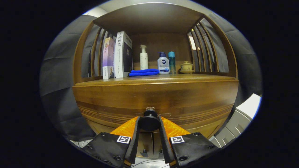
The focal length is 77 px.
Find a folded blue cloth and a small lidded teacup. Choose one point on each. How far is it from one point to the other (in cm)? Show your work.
Folded blue cloth: at (143, 72), depth ≈ 33.7 cm
Small lidded teacup: at (186, 67), depth ≈ 38.4 cm
Offset across the image ≈ 23.8 cm
Depth offset = 38.4 - 33.7 = 4.7 cm
Total distance = √(offset across the image² + depth offset²) = √(23.8² + 4.7²) = 24.3 cm
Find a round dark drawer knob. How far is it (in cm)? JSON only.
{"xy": [149, 122], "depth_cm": 11.5}
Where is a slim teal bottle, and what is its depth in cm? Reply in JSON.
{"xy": [172, 62], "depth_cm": 38.5}
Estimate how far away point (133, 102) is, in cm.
14.9
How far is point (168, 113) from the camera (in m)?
0.147
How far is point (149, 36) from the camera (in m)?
0.442
